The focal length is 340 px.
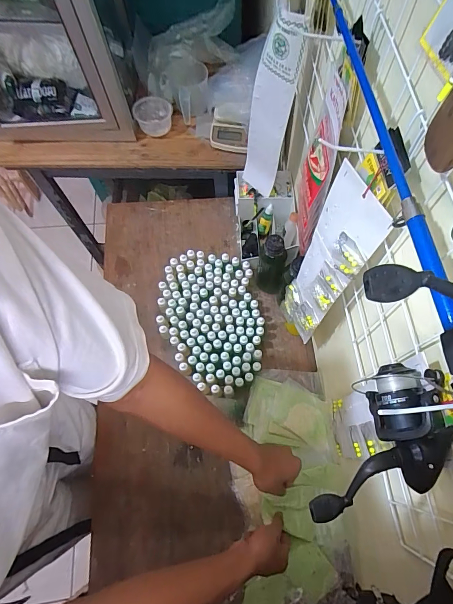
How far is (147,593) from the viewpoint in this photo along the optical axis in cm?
42.5

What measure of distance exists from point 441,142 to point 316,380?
1.964 feet

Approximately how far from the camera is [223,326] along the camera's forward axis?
30.99 inches

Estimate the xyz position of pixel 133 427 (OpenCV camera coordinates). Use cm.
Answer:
(-18.9, 27.2, 75.3)

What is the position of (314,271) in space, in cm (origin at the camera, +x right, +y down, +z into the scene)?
(14.5, -4.6, 53.5)

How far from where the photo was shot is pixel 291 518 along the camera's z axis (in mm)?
634

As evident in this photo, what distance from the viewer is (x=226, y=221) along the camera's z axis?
951 mm

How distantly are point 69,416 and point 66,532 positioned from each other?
0.210 meters

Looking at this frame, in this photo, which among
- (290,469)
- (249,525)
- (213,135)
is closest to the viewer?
(290,469)

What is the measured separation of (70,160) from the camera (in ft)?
3.074

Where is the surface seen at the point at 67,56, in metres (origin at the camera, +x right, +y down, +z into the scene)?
(-0.367, -0.581, 0.901)

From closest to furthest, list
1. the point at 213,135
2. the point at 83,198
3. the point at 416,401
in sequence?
the point at 416,401 < the point at 213,135 < the point at 83,198

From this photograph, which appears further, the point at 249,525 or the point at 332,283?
the point at 249,525

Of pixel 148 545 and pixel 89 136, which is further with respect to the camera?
pixel 89 136

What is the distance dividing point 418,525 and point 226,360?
18.23 inches

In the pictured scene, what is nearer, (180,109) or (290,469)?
(290,469)

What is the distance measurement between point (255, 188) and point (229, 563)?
780 mm

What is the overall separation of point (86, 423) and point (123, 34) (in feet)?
3.320

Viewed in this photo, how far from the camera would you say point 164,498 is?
0.703 m

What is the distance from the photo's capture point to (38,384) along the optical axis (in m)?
0.324

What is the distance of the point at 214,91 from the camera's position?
0.950 m

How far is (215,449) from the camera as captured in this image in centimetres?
51.1

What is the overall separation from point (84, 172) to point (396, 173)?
0.875 meters
